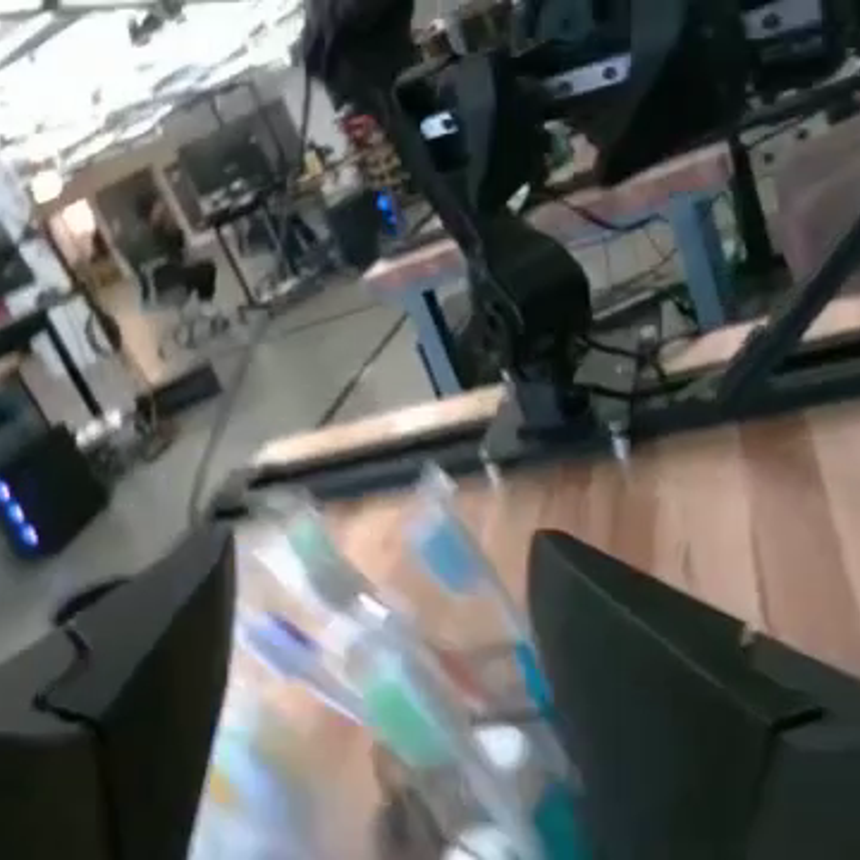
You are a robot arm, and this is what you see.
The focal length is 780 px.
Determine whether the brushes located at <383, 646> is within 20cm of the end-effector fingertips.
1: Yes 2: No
1
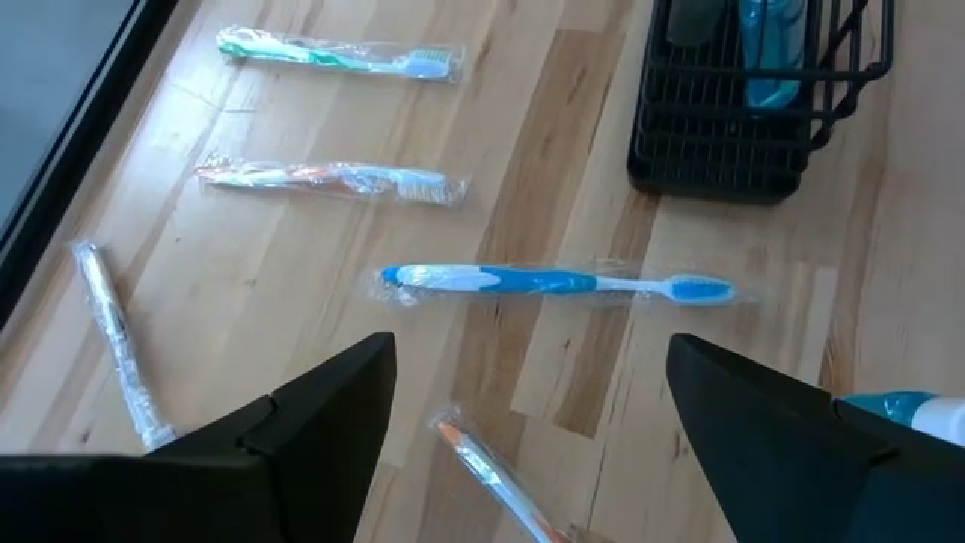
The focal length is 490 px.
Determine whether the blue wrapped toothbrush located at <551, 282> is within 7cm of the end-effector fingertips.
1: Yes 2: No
2
